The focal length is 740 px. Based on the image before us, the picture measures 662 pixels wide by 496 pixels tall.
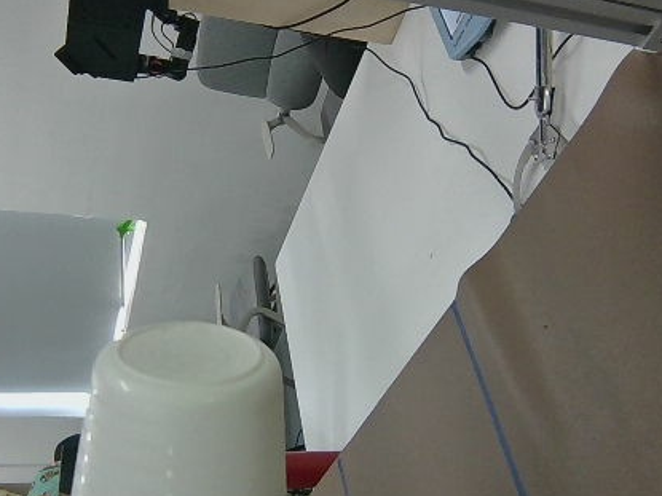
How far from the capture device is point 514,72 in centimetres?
94.6

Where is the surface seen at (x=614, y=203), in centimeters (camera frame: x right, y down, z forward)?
(23.3, -3.7, 62.2)

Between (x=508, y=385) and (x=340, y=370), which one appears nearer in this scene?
(x=508, y=385)

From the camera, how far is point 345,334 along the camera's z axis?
1.408 m

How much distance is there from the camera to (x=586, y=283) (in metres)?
0.650

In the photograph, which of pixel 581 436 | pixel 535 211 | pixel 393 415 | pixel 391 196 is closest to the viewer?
pixel 581 436

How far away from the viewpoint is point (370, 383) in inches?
50.74

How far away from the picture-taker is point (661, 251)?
575 mm

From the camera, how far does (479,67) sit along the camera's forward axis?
1024 mm

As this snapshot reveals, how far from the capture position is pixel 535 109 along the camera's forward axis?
0.856 m

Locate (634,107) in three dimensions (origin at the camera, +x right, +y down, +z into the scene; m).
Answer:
(0.243, -0.113, 0.604)

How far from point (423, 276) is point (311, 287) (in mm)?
494

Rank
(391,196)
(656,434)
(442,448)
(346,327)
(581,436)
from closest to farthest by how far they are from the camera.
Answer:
(656,434), (581,436), (442,448), (391,196), (346,327)

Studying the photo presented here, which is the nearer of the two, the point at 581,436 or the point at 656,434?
the point at 656,434

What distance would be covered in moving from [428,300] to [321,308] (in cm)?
44.7

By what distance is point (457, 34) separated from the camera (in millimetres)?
1030

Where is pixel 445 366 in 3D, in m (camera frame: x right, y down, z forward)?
(0.131, 0.135, 0.860)

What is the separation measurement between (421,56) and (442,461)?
64.1cm

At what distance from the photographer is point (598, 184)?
0.640 m

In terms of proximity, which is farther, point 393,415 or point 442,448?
point 393,415

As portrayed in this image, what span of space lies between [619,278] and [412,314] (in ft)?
1.857

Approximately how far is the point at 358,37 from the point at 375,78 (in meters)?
0.106

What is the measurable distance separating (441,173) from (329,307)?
48.2 cm
